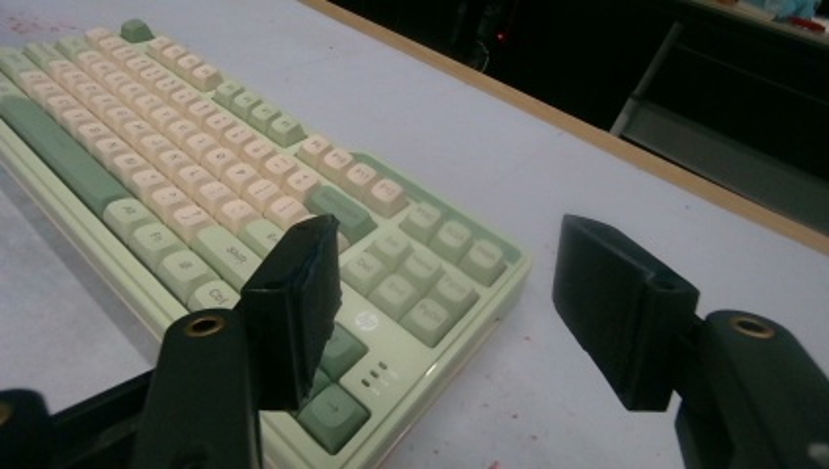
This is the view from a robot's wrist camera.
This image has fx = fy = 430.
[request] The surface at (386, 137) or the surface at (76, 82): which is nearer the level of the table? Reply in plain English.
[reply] The surface at (386, 137) is lower.
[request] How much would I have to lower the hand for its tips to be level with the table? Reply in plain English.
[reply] The tips are 101 millimetres up.
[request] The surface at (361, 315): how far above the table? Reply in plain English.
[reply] Its height is 25 millimetres.
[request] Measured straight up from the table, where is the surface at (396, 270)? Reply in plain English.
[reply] Its height is 31 millimetres.
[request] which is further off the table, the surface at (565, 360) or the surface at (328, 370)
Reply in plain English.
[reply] The surface at (328, 370) is higher.
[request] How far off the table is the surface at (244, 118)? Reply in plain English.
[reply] It's 31 millimetres up.
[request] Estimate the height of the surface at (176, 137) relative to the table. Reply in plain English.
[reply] Its height is 29 millimetres.
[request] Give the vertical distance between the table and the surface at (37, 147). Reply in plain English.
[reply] Its height is 24 millimetres.
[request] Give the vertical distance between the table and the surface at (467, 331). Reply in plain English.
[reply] It's 26 millimetres up.
